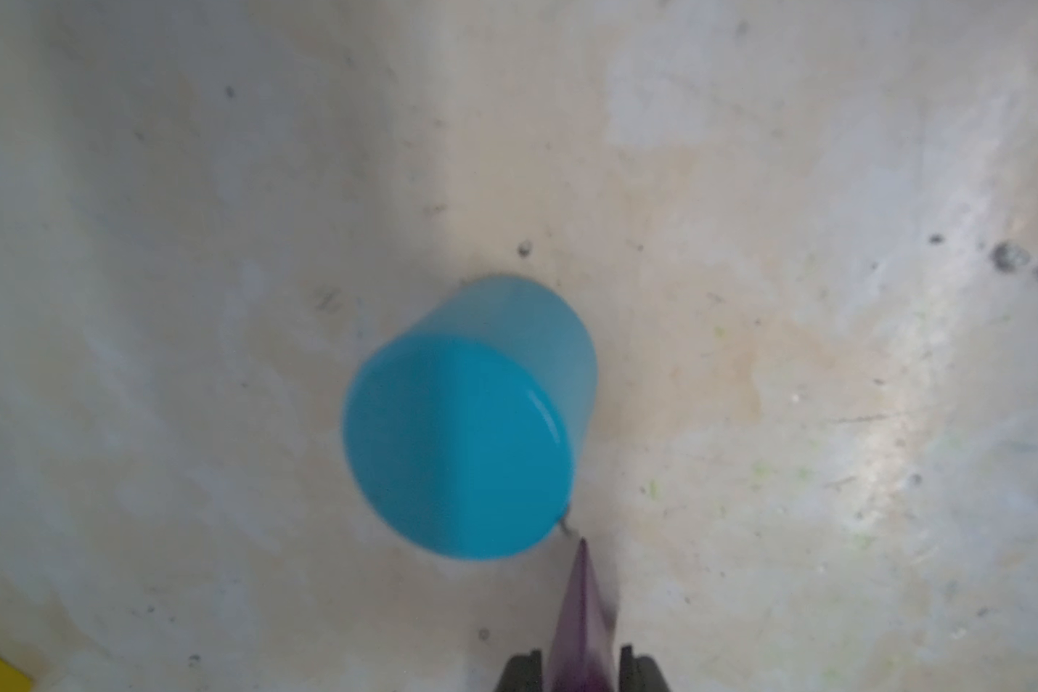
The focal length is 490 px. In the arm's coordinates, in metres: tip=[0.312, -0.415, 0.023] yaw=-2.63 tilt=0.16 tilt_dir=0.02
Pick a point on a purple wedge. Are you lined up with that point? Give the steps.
Purple wedge: pixel (583, 611)
Going straight down, the gripper lands at: (572, 636)
Error right in the picture ≈ 0.003 m
Error up in the picture ≈ 0.016 m
Picture right, in the arm's axes = (cos(yaw), sin(yaw)) = (cos(-2.63), sin(-2.63)) = (-0.872, -0.490)
Picture up, in the arm's axes = (-sin(yaw), cos(yaw)) = (0.490, -0.872)
Move = error right × picture right + error up × picture up = 0.003 × (-0.872, -0.490) + 0.016 × (0.490, -0.872) = (0.005, -0.015) m
Goal = tip + move = (0.312, -0.415) + (0.005, -0.015) = (0.317, -0.430) m
Length of the move = √(0.005² + (-0.015)²) = 0.016 m
Lined up (within 0.02 m)? 0.016 < 0.02, so yes
